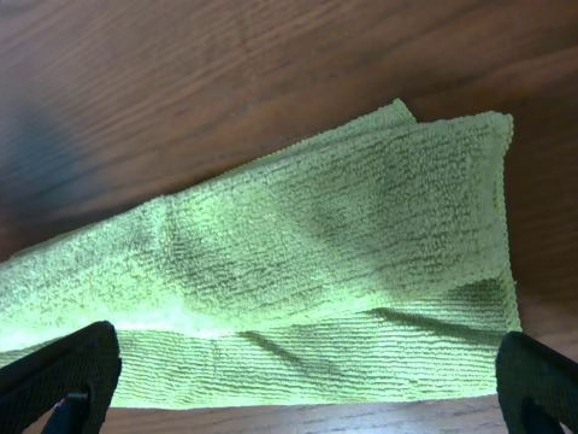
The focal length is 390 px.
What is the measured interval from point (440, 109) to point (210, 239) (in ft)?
0.370

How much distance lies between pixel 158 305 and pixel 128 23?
19.5 cm

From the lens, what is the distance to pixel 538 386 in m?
0.077

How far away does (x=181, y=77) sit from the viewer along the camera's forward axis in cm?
23.3

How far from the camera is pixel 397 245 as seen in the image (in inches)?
5.33

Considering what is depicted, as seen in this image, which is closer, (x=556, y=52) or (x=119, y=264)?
(x=556, y=52)

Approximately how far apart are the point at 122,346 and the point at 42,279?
5.2cm

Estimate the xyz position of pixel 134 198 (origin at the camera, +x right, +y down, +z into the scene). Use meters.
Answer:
(-0.092, -0.011, 0.238)

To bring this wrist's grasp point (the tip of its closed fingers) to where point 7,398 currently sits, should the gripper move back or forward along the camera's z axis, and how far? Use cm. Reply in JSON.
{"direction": "back", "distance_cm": 3.1}

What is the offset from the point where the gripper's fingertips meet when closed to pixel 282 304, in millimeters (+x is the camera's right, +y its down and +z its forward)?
(-6, 0, 59)

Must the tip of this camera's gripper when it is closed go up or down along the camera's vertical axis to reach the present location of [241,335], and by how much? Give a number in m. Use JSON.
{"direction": "down", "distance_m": 0.019}

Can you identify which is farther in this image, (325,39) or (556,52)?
(325,39)

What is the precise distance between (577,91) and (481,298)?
0.087 meters

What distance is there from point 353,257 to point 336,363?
0.047m

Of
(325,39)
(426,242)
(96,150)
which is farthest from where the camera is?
(96,150)

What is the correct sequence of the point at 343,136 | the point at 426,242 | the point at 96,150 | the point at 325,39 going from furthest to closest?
the point at 96,150, the point at 325,39, the point at 343,136, the point at 426,242

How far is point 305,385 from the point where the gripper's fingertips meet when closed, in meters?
0.075

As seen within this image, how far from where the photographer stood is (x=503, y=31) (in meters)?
0.155

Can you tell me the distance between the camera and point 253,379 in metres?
0.173

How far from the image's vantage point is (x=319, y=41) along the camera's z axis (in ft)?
0.635

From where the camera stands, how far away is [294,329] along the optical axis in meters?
0.169

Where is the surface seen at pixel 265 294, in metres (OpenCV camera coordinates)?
(-0.009, 0.031, 0.156)

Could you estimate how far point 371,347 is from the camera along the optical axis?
151 mm

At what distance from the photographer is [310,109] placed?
192 millimetres

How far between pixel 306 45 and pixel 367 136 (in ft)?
0.266

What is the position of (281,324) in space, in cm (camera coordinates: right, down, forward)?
(-0.3, 4.4, 16.1)

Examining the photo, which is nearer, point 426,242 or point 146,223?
point 426,242
